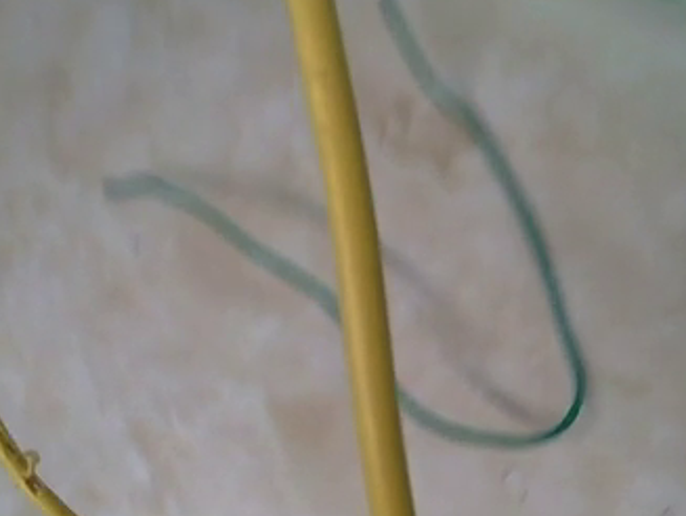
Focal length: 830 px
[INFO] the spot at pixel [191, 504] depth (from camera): 30.2 cm
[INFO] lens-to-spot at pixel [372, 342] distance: 6.1 cm
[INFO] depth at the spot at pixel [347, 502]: 28.0 cm
